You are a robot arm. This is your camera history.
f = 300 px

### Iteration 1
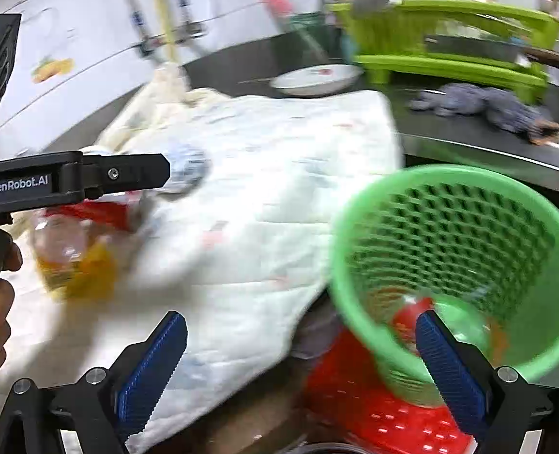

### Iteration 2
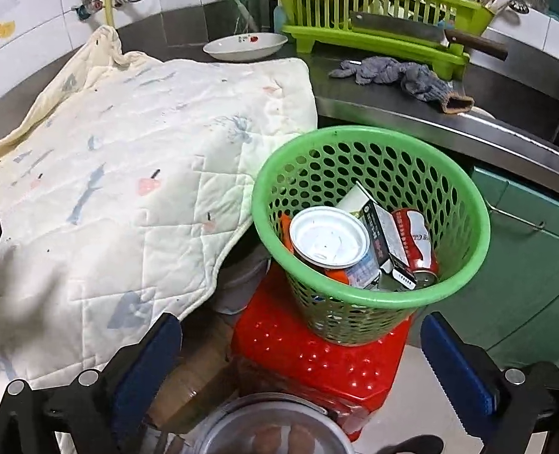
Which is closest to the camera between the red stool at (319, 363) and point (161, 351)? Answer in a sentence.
From the camera's viewpoint, the closer of the red stool at (319, 363) and point (161, 351) is point (161, 351).

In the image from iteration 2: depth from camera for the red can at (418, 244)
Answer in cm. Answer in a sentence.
The estimated depth of the red can at (418, 244) from the camera is 33.8 centimetres.

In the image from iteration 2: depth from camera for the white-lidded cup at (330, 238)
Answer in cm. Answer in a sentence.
Looking through the camera, the white-lidded cup at (330, 238) is about 35.0 centimetres away.

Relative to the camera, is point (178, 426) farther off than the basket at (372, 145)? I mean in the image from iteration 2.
yes

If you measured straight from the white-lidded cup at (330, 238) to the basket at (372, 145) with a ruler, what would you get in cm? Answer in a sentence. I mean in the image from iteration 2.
The direct distance between the white-lidded cup at (330, 238) and the basket at (372, 145) works out to 15.7 centimetres.

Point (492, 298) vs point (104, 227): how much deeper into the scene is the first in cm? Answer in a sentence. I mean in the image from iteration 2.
Along the viewing axis, point (492, 298) lies beyond point (104, 227) by 27.3 centimetres.

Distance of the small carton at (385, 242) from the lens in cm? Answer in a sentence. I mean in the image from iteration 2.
From the lens, the small carton at (385, 242) is about 30.9 centimetres away.

